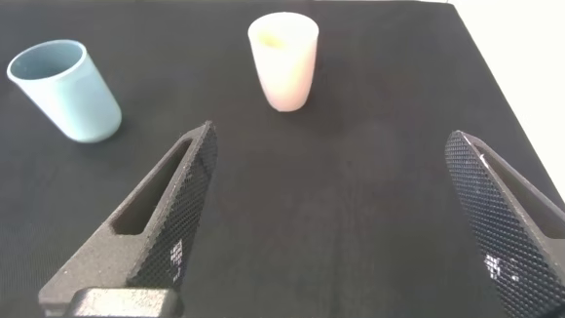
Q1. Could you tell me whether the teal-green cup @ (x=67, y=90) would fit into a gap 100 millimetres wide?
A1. Yes

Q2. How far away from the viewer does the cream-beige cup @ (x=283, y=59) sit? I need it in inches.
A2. 13.6 inches

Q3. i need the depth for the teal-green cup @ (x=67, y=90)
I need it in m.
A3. 0.324 metres

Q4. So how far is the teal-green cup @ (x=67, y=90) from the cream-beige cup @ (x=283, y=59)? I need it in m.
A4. 0.226 metres

